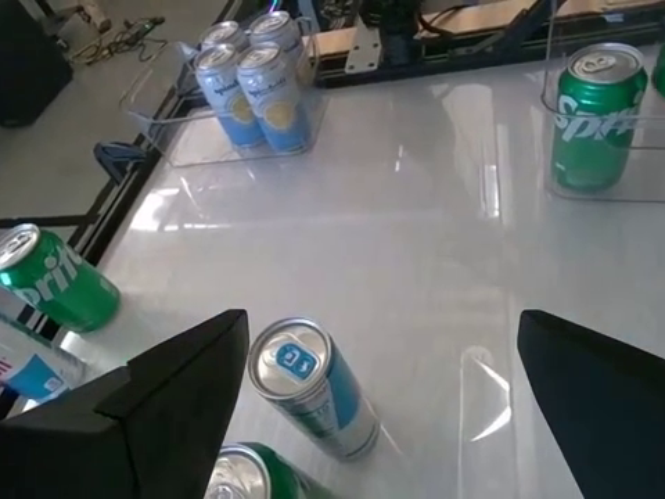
With y growing downward, would a filter keeping objects whose y is smaller than the y of the soda can seen at (x=298, y=369) keep the green can seen at (x=39, y=269)?
Answer:
yes
In the camera's view, which way, right or left, should the green can seen at (x=39, y=269) be pushed to move it away from the gripper?
Answer:
left
If this photo were flipped top-to-bottom, would the green can seen at (x=39, y=269) be to the left or right of the soda can seen at (x=298, y=369)?
Answer:
left
